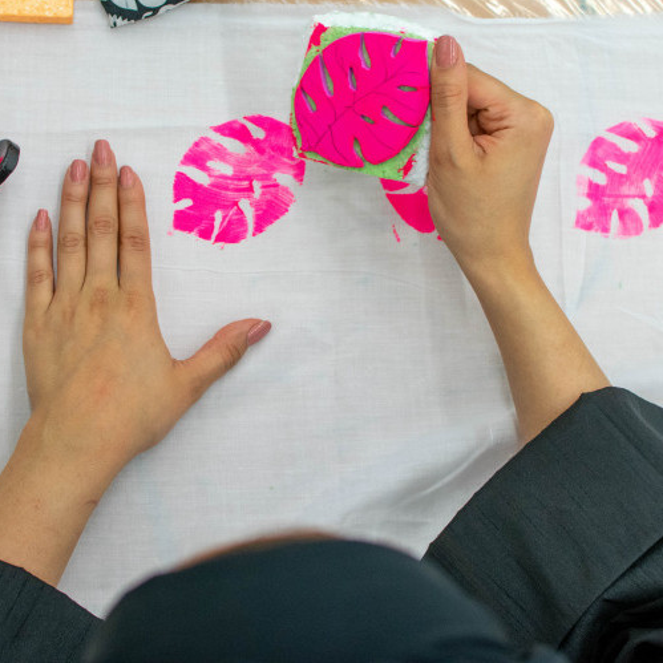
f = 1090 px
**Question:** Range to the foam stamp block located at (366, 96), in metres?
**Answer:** ~0.604 metres.

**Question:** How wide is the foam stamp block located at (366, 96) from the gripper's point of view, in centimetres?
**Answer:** ~9.0 centimetres.

